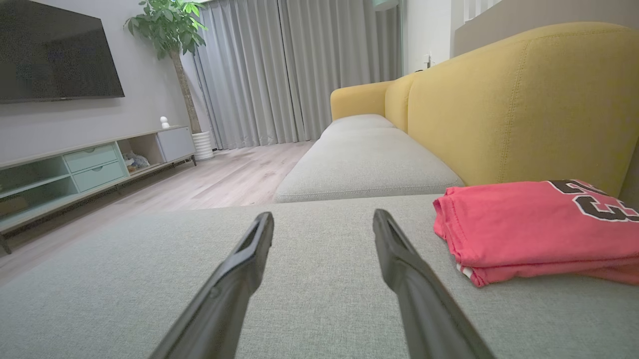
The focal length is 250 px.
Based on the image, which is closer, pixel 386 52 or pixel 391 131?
pixel 391 131

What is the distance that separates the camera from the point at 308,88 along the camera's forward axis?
138.56 inches

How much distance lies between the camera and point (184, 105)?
3.31m

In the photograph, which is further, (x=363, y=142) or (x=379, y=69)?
(x=379, y=69)

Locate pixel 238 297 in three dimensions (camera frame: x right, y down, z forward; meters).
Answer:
(-0.024, 0.029, 0.073)

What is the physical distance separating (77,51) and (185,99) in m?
1.21

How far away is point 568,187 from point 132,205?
7.836 feet

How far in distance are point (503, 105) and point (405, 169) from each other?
0.866ft

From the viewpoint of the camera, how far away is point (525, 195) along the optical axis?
0.29 metres

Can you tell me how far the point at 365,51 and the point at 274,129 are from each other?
1.68 m

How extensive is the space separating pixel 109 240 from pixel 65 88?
2321 mm

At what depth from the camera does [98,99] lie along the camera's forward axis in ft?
7.18

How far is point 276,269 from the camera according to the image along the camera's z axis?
307 millimetres

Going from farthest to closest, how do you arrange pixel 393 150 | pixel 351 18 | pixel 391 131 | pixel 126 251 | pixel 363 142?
pixel 351 18 > pixel 391 131 > pixel 363 142 > pixel 393 150 > pixel 126 251

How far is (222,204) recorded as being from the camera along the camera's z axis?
166.9 cm

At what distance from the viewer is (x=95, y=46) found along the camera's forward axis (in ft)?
6.88

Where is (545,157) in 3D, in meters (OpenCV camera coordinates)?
(0.490, -0.091, 0.519)

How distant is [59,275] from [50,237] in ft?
5.74

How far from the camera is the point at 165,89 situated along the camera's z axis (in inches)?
118.10

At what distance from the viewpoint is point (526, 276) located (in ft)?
0.77

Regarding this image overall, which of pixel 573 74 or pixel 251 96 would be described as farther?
pixel 251 96

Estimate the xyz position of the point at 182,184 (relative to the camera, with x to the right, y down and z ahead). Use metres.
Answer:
(-1.277, -0.138, 2.284)

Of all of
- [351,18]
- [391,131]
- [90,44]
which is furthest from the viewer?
[351,18]
